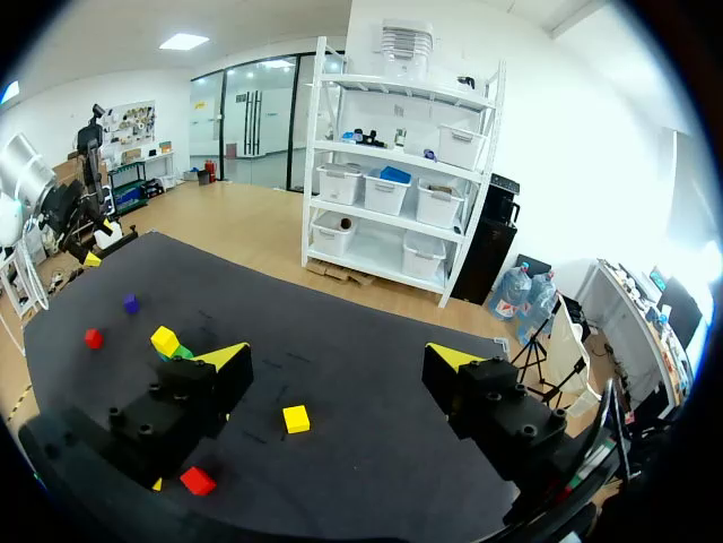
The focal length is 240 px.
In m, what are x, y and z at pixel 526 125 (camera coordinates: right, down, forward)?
(1.480, -1.124, 1.267)

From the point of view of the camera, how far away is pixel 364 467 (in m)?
0.231

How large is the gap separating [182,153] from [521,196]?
5224 millimetres

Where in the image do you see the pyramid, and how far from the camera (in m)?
(165, 341), 0.256 m

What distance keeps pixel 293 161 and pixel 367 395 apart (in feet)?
11.851

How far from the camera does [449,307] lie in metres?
1.672

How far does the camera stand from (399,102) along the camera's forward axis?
4.881 feet

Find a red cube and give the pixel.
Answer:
[198, 481]

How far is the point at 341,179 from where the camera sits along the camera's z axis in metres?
1.476

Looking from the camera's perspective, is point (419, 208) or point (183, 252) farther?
point (419, 208)

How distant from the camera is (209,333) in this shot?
0.389 metres

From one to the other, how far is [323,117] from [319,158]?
1.478ft

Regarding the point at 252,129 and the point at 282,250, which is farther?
the point at 252,129

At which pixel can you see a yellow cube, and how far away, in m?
(296, 420), 0.259 m

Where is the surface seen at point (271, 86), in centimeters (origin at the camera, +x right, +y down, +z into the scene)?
(-111.2, -267.2, 276.2)

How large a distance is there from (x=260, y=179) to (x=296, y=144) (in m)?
0.918

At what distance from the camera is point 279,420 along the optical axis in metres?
0.279

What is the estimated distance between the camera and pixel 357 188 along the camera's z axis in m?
1.549

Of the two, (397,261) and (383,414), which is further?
(397,261)

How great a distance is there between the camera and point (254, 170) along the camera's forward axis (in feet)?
11.878
